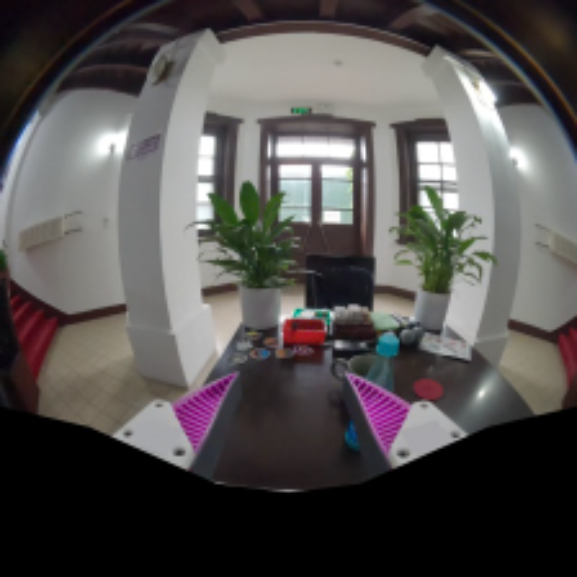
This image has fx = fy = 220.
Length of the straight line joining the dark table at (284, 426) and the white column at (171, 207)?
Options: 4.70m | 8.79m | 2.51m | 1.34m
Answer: 1.34m
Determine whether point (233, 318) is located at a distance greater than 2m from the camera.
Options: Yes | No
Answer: Yes
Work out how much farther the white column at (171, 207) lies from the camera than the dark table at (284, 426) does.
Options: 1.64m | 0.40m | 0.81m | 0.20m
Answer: 0.81m
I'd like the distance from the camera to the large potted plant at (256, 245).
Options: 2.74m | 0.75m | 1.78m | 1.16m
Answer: 0.75m
